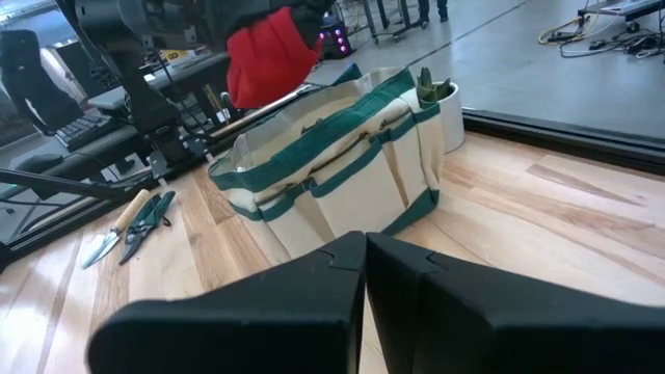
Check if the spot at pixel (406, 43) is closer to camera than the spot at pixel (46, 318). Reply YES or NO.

NO

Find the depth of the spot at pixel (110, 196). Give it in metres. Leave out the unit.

0.667

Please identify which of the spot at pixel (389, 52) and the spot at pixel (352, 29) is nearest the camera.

spot at pixel (389, 52)

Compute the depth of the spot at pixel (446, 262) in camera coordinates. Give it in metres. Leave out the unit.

0.071

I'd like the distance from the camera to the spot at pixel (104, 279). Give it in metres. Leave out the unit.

0.466

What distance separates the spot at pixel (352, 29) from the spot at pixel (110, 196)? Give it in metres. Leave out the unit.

5.052

